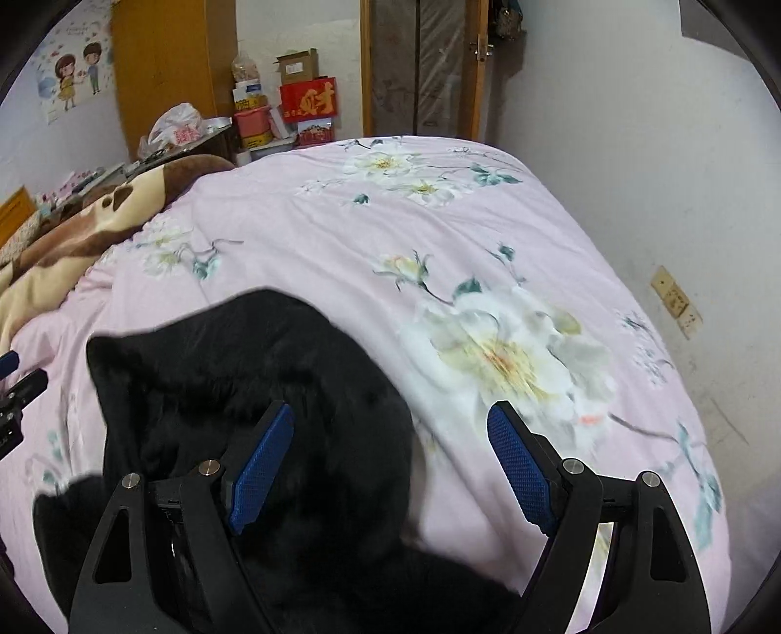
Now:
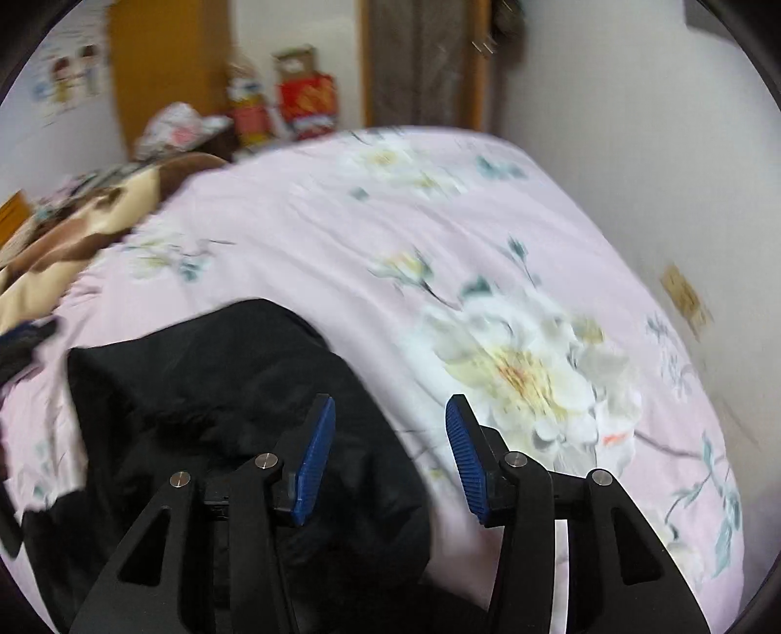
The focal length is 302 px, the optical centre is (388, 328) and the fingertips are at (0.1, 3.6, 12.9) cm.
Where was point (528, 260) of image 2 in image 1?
[515, 261]
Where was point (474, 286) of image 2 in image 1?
[466, 284]
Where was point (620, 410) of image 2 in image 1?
[596, 394]
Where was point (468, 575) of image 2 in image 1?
[459, 542]
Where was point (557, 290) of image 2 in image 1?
[540, 288]
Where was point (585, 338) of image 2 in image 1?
[565, 330]
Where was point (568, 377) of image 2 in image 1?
[549, 365]
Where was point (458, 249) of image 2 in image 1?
[452, 251]
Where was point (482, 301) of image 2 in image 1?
[472, 298]
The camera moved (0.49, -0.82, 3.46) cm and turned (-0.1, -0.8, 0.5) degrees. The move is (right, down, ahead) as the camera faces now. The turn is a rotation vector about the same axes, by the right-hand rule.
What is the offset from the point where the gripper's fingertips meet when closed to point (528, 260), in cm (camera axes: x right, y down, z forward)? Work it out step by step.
In image 1: (515, 261)
Lens distortion: small
Without the rotation = (515, 261) rotated by (0.1, 0.8, -0.5) degrees = (519, 259)
Shift in x = 519 - 528 = -9 px, too small to triangulate
Depth by eye ≈ 29.3 cm
Right of the camera ≈ 15.1 cm
Down from the camera ≈ -7.3 cm
Offset = (right, down, depth) - fingertips = (15.1, -7.3, 29.3) - (0.1, 3.6, 12.9) = (15.0, -10.9, 16.4) cm
Is that point where the fingertips would close? no
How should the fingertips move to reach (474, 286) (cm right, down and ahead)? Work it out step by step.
In image 1: (466, 284)
Lens distortion: small
Without the rotation = (466, 284) rotated by (0.1, 0.8, -0.5) degrees = (470, 283)
Shift in x = 470 - 474 = -4 px, too small to triangulate
Depth by eye ≈ 28.9 cm
Right of the camera ≈ 8.5 cm
Down from the camera ≈ -4.2 cm
Offset = (right, down, depth) - fingertips = (8.5, -4.2, 28.9) - (0.1, 3.6, 12.9) = (8.4, -7.8, 16.0) cm
Is that point where the fingertips would close? no
